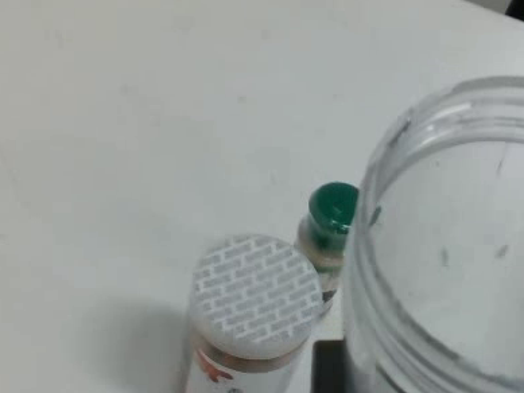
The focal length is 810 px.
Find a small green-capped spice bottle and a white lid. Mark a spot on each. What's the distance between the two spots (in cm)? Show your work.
Small green-capped spice bottle: pixel (322, 233), depth ≈ 45.4 cm
White lid: pixel (256, 288), depth ≈ 39.4 cm
Offset in the image plane ≈ 4.4 cm
Depth offset = 45.4 − 39.4 = 6.0 cm
Straight-line distance = √(offset in the image plane² + depth offset²) = √(4.4² + 6.0²) = 7.4 cm
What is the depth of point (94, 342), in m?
0.487
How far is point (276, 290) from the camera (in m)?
0.396
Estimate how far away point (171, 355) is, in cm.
49.3
